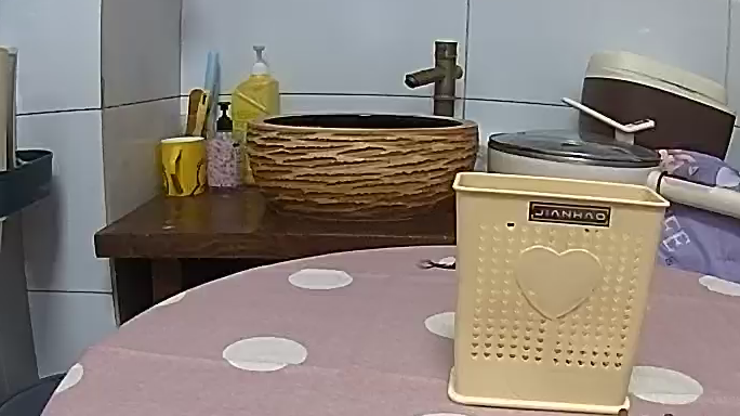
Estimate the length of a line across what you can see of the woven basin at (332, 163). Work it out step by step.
Physical span ≈ 34.5 cm
Edge pixels: (250, 166), (472, 166)
Span in the image = 472 - 250 = 222 px
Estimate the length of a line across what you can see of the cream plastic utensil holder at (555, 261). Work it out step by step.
Physical span ≈ 13.0 cm
Edge pixels: (458, 287), (647, 300)
Span in the image = √((647 - 458)² + (300 - 287)²) = 189 px
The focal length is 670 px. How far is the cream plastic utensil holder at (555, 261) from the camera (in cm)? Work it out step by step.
Depth = focal length × physical span / span in the image = 670 × 13.0 / 189 = 46.1 cm
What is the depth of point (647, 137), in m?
1.108
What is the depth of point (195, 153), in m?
1.177
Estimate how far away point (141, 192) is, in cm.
111.5
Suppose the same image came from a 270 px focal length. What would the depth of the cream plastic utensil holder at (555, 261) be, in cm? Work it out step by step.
Depth = focal length × physical span / span in the image = 270 × 13.0 / 189 = 18.6 cm
